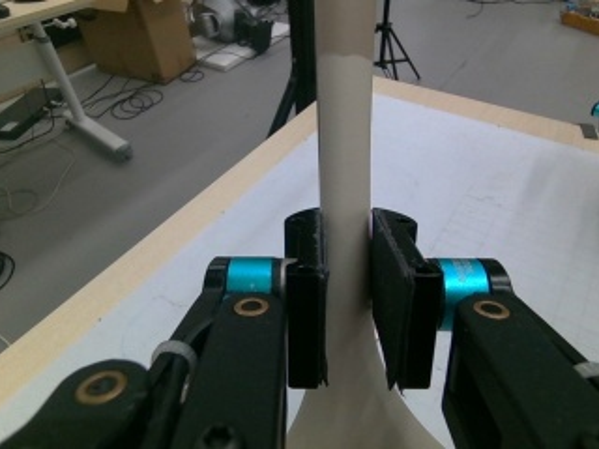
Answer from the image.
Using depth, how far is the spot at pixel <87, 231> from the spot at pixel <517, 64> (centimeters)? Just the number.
227.4
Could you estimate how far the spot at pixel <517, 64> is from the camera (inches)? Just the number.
86.2
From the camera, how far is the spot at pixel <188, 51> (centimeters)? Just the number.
224.1
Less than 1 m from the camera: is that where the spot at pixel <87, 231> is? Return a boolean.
false
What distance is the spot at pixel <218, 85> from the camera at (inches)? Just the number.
84.9
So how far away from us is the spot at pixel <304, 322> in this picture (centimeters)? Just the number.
7.8
